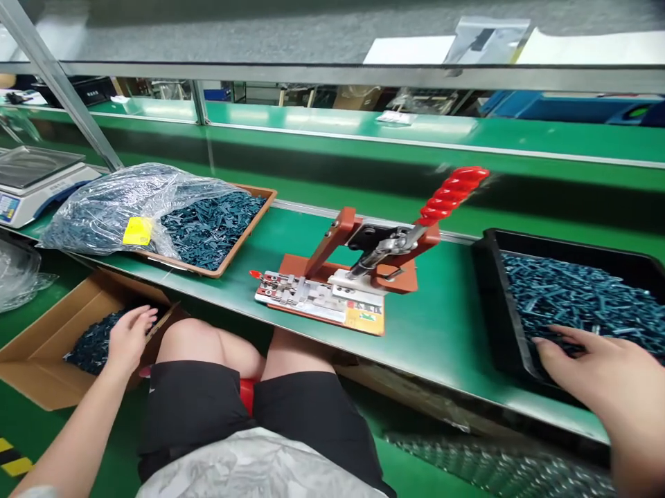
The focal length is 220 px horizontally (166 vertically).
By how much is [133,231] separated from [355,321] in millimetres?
495

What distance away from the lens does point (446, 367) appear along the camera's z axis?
47.6 cm

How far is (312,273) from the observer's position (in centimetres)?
44.4

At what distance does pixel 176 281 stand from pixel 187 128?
3.742 feet

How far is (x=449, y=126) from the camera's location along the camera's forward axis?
1.438 meters

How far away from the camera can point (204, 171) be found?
3.967 feet

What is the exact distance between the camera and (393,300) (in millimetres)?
562

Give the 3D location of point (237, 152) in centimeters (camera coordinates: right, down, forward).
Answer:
(-52.2, -76.3, 118.1)

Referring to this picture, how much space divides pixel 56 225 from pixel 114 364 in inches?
16.61

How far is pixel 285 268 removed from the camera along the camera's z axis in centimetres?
47.6

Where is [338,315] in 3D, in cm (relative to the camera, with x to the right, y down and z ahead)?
(0.8, 16.0, 43.6)

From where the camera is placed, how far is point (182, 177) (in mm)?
441

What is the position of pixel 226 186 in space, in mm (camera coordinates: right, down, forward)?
(-260, -219, 516)

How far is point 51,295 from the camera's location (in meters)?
0.711

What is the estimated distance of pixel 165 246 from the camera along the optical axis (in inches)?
13.96

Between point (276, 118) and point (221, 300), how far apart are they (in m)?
3.854

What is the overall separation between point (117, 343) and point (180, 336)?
0.606ft

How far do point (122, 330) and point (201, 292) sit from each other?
6.75 inches
